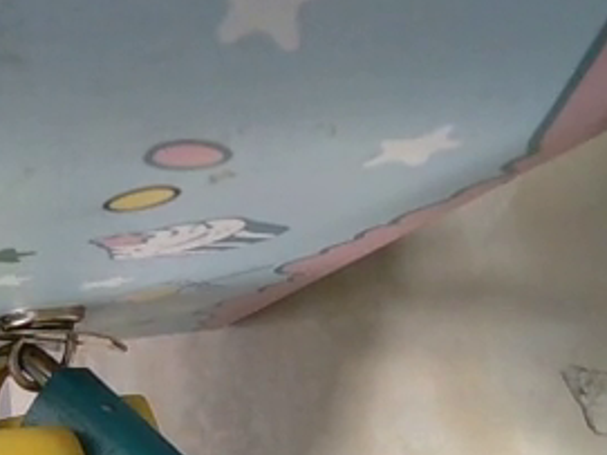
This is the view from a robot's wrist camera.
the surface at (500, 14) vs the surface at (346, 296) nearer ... surface at (500, 14)
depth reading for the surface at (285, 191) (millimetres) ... 78
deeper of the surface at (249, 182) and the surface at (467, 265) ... surface at (467, 265)
